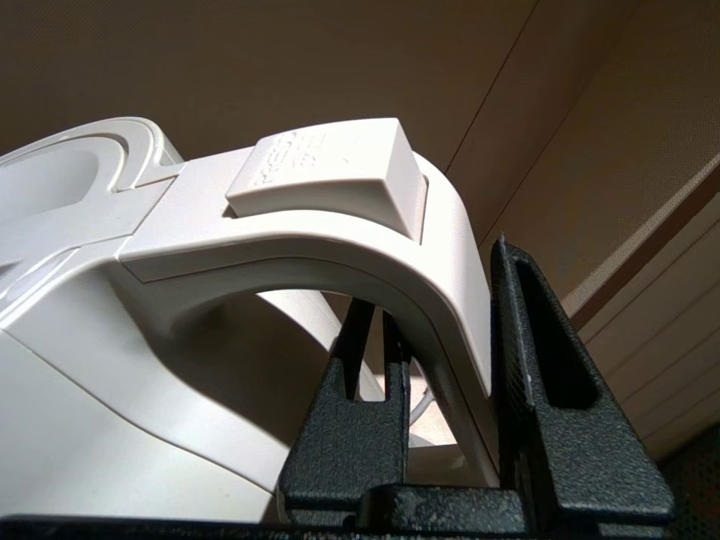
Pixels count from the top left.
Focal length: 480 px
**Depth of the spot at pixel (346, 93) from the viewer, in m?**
0.358 m

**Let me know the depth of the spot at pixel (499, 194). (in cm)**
42.2 cm

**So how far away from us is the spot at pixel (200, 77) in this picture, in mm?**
336 mm

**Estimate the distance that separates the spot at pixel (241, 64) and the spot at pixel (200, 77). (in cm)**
2.9 cm

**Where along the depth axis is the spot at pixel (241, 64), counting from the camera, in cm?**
33.2 cm

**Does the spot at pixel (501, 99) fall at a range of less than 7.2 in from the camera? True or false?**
false

